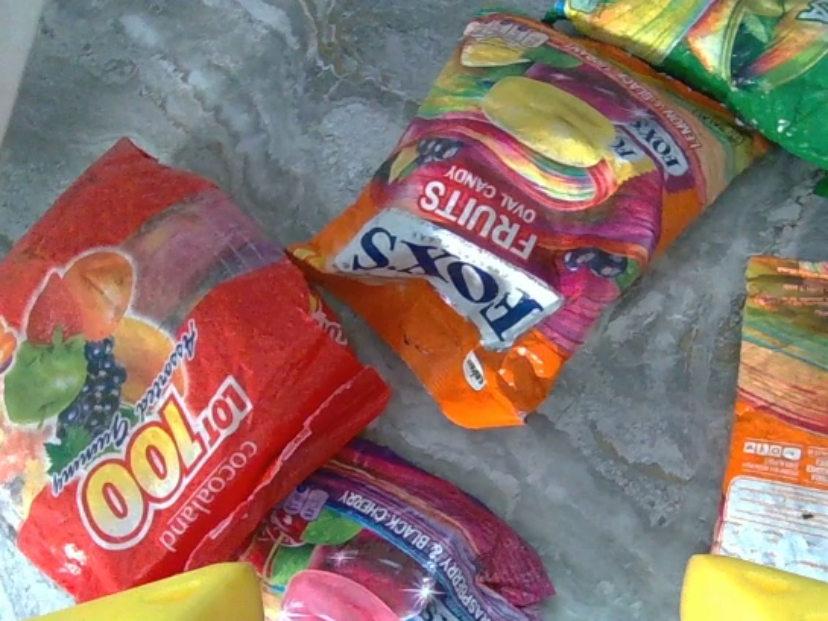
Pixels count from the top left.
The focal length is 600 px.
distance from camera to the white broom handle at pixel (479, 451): not in frame
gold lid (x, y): gold lid not visible
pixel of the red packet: (145, 397)
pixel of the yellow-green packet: (767, 76)
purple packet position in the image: (388, 608)
